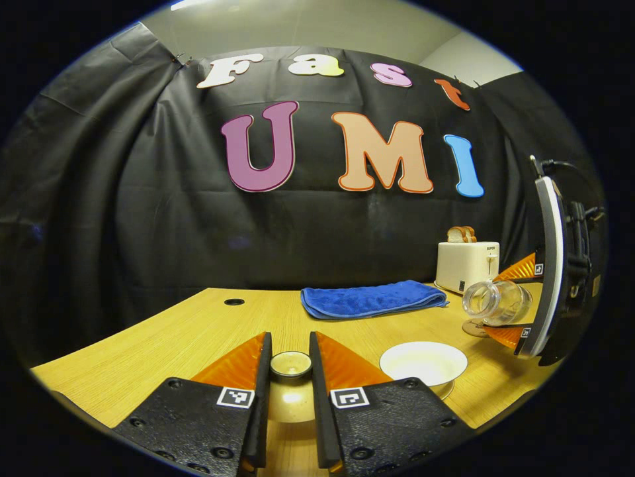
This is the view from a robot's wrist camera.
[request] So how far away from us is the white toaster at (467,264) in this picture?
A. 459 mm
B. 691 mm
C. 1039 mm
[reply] A.
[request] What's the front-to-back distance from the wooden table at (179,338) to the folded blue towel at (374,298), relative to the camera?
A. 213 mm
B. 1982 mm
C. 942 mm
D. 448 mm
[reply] A.
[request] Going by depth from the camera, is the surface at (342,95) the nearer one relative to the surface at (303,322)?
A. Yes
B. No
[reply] B.
